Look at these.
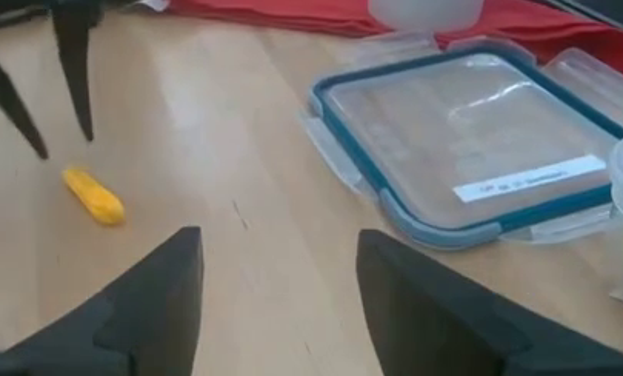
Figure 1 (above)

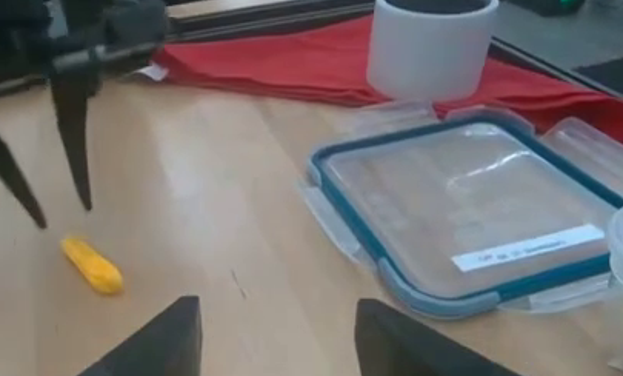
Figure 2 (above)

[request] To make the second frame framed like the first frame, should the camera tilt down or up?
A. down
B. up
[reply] A
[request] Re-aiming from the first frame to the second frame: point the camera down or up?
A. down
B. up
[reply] B
